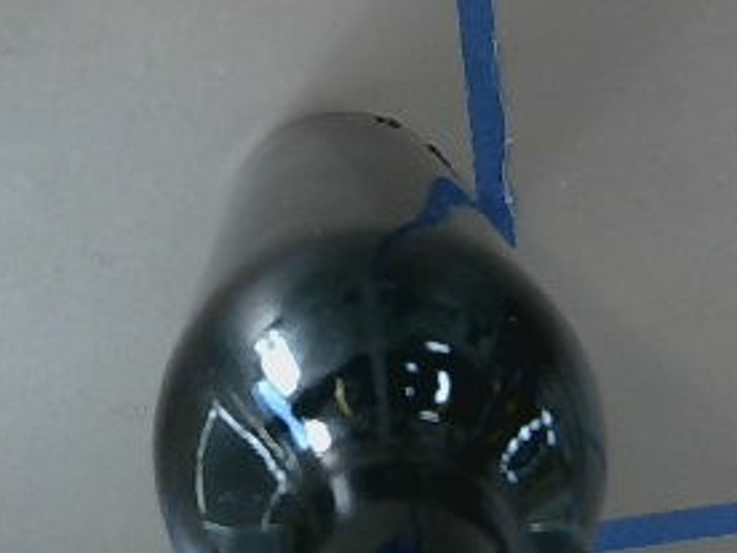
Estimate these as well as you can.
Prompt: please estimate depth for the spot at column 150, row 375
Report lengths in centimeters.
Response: 35.4 cm

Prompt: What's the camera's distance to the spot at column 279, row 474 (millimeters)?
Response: 178 mm

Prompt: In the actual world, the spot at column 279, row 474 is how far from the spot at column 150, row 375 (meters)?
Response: 0.183 m

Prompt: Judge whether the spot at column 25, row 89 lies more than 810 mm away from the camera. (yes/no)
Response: no

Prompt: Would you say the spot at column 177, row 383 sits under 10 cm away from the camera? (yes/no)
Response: no

